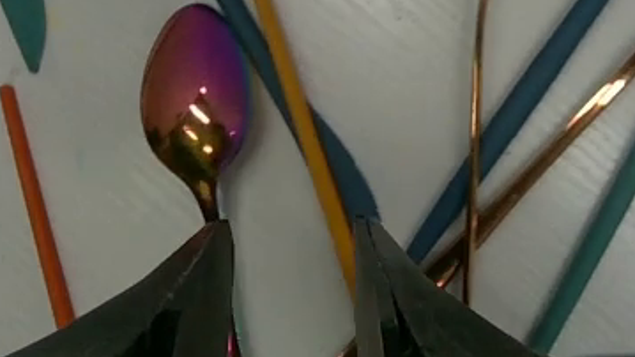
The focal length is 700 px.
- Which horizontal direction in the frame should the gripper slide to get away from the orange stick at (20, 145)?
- Right
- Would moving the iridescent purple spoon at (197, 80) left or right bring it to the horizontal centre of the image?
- Right
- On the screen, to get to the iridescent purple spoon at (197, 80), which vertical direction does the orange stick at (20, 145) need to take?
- Up
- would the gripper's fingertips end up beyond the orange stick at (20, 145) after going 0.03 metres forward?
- No
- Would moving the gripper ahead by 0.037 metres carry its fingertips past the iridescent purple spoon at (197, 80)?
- No
